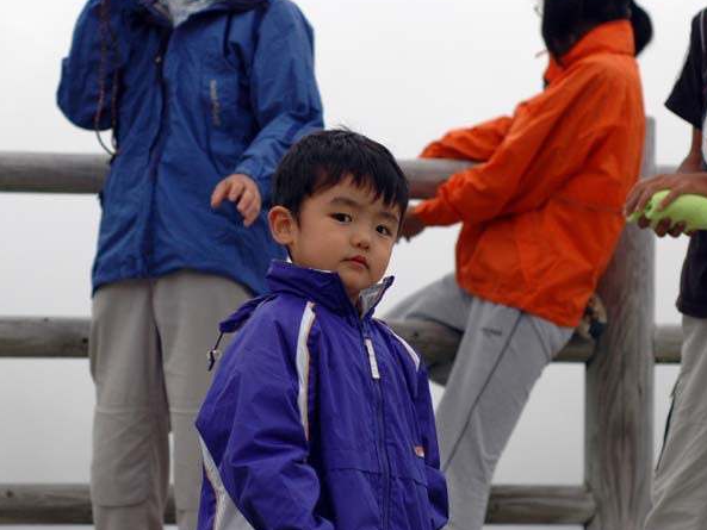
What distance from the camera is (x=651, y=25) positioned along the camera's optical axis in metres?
8.75

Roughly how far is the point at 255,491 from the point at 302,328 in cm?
39

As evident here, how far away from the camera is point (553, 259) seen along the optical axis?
8.08 metres

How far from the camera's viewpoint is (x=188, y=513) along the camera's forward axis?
7.13 m

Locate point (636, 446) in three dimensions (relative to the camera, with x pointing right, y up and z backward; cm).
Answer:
(83, -53, -917)

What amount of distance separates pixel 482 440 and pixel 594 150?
2.65ft

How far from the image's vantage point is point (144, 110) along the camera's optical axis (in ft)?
24.3

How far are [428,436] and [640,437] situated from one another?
12.5 feet

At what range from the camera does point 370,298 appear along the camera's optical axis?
525 cm

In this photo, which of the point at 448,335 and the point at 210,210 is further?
the point at 448,335

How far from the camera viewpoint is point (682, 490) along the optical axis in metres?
6.83

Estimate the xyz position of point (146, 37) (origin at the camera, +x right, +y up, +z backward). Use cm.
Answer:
(-50, 55, -764)

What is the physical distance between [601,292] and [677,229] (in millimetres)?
2590

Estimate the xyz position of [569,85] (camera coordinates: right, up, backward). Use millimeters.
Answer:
(554, 462, -8047)

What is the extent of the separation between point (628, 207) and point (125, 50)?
147cm

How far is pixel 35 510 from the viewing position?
893 cm

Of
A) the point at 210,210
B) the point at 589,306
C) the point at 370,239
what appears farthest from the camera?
the point at 589,306

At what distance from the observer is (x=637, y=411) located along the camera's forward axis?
9182 millimetres

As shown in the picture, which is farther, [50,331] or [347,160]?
[50,331]

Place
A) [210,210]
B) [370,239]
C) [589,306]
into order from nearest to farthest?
1. [370,239]
2. [210,210]
3. [589,306]

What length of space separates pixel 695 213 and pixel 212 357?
4.33 ft

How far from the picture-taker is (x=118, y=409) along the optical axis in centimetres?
729

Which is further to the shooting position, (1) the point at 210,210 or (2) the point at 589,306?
(2) the point at 589,306
